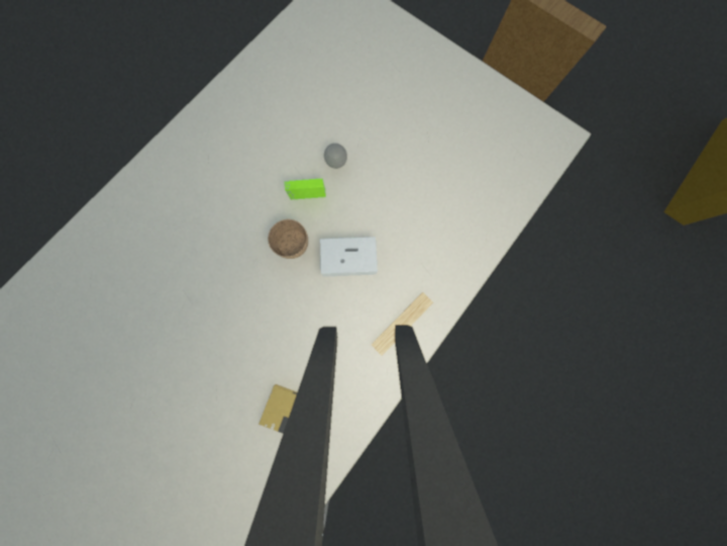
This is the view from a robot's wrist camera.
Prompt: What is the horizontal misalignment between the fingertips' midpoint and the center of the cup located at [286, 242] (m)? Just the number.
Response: 0.179

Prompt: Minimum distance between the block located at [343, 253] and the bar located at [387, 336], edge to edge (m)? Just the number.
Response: 0.078

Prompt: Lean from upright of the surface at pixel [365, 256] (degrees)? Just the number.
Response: 90

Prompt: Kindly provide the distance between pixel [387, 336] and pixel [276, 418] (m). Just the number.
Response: 0.217

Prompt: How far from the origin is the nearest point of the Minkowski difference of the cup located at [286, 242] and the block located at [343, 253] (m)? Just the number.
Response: 0.020

